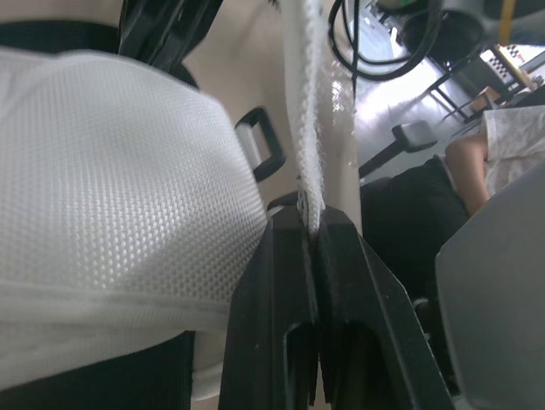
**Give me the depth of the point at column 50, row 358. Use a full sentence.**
The depth at the point at column 50, row 358 is 7.1 centimetres.

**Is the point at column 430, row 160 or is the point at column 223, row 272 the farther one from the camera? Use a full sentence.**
Comparing how far the point at column 430, row 160 and the point at column 223, row 272 are from the camera, the farther is the point at column 430, row 160.

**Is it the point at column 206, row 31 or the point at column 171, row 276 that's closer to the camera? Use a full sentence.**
Of the two, the point at column 206, row 31 and the point at column 171, row 276, the one nearest the camera is the point at column 171, row 276.

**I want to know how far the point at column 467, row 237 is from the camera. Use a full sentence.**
In this image, the depth of the point at column 467, row 237 is roughly 25.8 centimetres.

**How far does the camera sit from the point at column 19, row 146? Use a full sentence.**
The image puts the point at column 19, row 146 at a depth of 7.9 centimetres.

